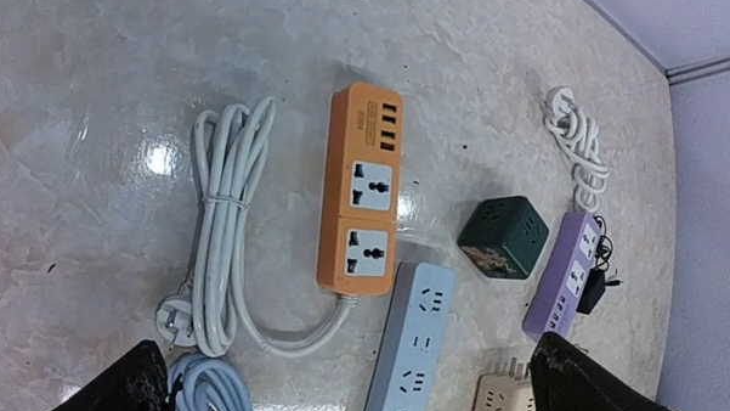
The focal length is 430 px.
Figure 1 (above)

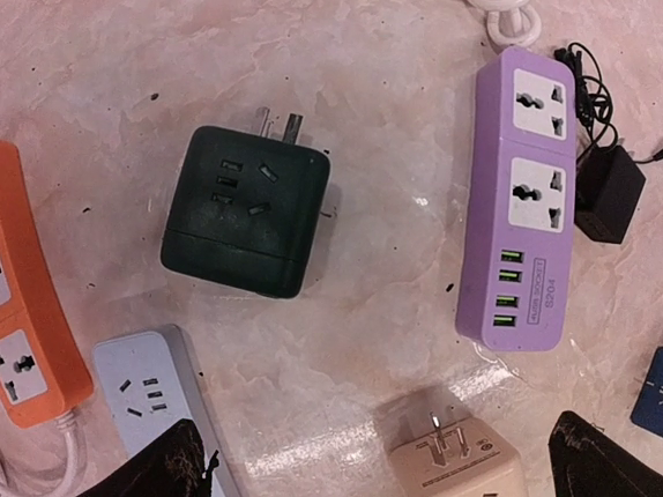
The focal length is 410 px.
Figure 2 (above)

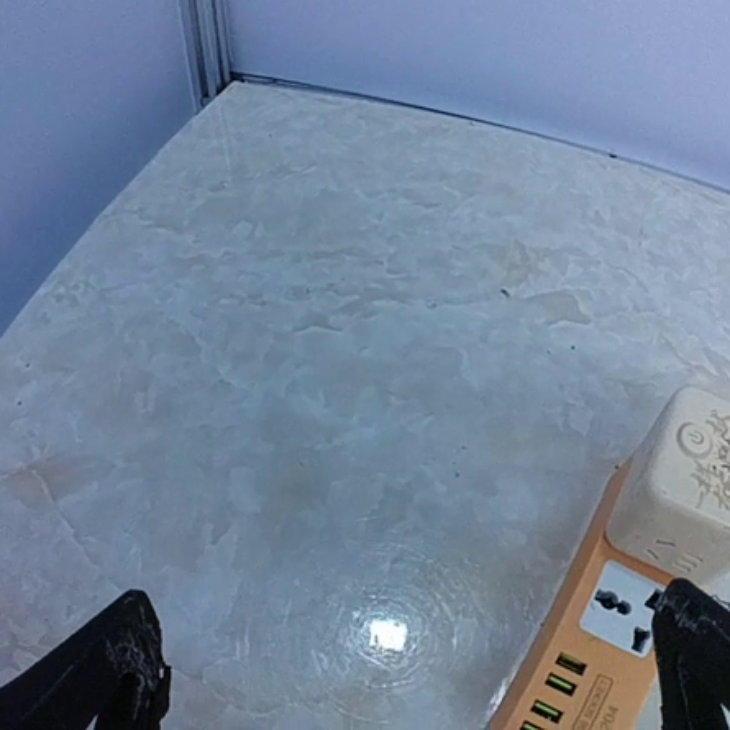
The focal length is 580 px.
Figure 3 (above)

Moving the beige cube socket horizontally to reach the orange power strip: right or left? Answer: left
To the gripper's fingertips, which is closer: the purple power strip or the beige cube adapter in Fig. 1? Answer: beige cube adapter
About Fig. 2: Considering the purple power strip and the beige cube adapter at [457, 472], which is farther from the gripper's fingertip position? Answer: purple power strip
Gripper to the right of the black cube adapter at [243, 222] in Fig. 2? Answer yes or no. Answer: Yes
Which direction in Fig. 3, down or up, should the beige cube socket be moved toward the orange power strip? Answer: down
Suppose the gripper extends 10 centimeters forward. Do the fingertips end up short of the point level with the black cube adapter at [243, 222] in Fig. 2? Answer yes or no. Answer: No
